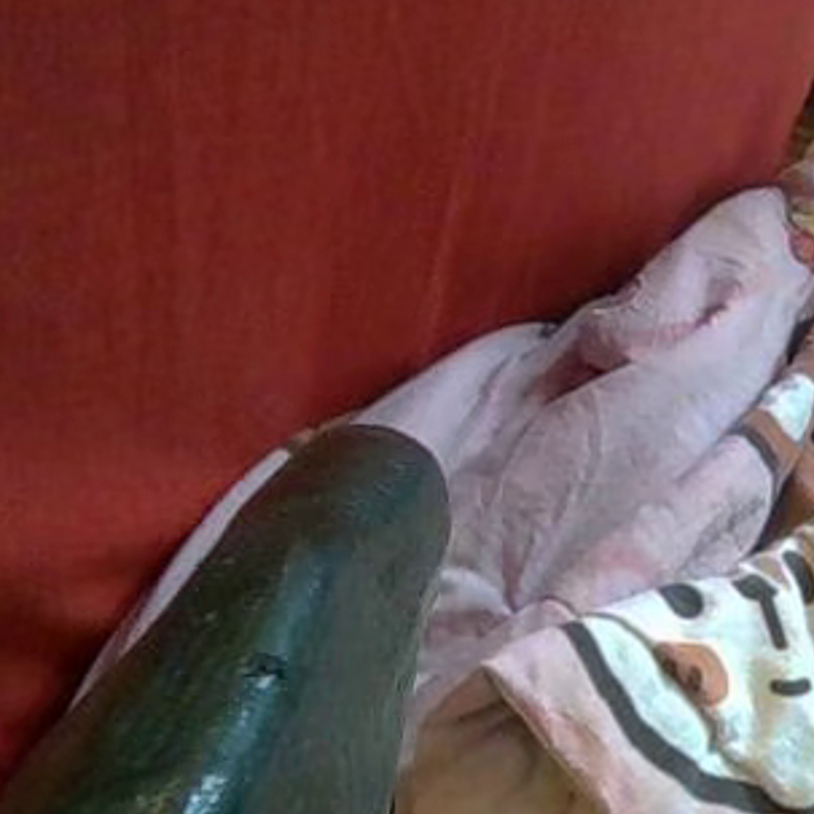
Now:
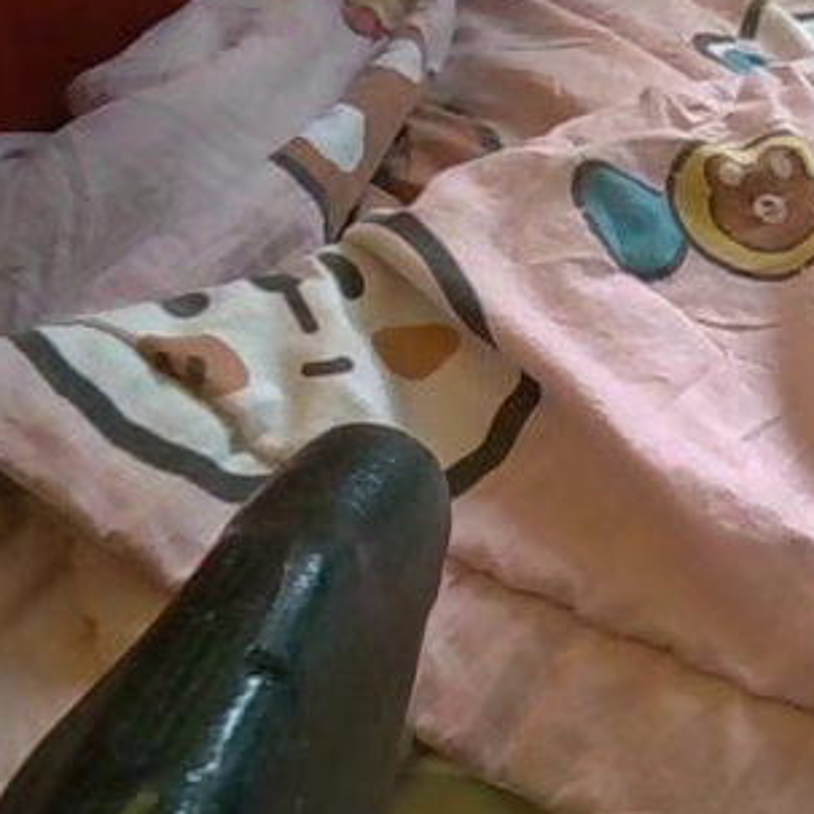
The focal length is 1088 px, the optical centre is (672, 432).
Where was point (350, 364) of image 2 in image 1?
[808, 685]
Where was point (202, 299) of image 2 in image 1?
[697, 598]
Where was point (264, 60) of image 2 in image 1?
[742, 321]
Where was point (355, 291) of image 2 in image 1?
[811, 595]
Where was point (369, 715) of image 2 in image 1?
on the gripper
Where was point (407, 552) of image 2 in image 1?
on the gripper
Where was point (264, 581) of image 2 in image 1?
on the gripper
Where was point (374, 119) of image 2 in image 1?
out of view
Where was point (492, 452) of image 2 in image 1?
out of view
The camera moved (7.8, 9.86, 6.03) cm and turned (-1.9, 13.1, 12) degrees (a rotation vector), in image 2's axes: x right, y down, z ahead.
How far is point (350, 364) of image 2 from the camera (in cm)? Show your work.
Match in image 1: (808, 685)
Lens distortion: small
Corrected for the turn = (808, 685) rotated by (1.9, -13.1, -12) degrees = (605, 638)
Disparity in y = 638 - 364 = 274 px
Pixels from centre = 638 - 432 = 206 px
Depth = (focal length * move down - pixels from centre * move ahead) / disparity = (1088 * 9.86 - 206 * 6.03) / 274 = (10727.68 - 1242.18) / 274 = 9485.5 / 274 = 34.6 cm
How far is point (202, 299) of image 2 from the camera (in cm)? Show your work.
Match in image 1: (697, 598)
Lens distortion: small
Corrected for the turn = (697, 598) rotated by (1.9, -13.1, -12) degrees = (478, 581)
Disparity in y = 581 - 299 = 282 px
Pixels from centre = 581 - 432 = 149 px
Depth = (focal length * move down - pixels from centre * move ahead) / disparity = (1088 * 9.86 - 149 * 6.03) / 282 = (10727.68 - 898.47) / 282 = 9829.21 / 282 = 34.9 cm
